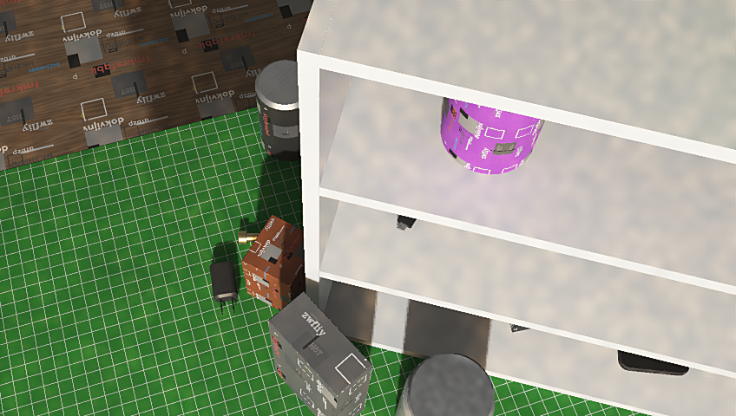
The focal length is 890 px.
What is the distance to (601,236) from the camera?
2.140 feet

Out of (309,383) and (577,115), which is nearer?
(577,115)

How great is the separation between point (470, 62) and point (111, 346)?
1.956ft

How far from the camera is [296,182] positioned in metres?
1.05

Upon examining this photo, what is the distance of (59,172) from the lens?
103.7cm

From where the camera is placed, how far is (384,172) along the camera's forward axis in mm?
667

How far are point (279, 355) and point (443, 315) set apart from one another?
20.1 centimetres

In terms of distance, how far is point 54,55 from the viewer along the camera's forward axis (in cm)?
184.7

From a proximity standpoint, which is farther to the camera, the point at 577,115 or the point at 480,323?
the point at 480,323

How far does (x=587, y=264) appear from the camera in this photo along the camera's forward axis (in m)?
0.82

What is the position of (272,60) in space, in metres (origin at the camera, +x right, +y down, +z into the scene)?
(-0.200, -0.312, 1.868)

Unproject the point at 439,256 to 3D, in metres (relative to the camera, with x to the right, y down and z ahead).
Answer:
(0.066, 0.045, 0.819)

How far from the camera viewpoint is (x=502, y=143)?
62.2 centimetres

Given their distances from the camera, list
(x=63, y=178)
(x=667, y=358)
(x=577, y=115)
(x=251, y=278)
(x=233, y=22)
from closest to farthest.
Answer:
(x=577, y=115), (x=667, y=358), (x=251, y=278), (x=63, y=178), (x=233, y=22)

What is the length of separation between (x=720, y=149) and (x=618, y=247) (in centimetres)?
16.3

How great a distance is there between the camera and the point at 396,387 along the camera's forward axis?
37.18 inches

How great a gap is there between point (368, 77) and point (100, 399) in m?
0.56

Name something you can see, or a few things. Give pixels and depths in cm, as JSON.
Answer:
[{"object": "plug", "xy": [224, 282], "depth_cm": 96.5}, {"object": "box", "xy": [318, 360], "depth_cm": 78.1}, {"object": "can", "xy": [279, 109], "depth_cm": 95.2}]
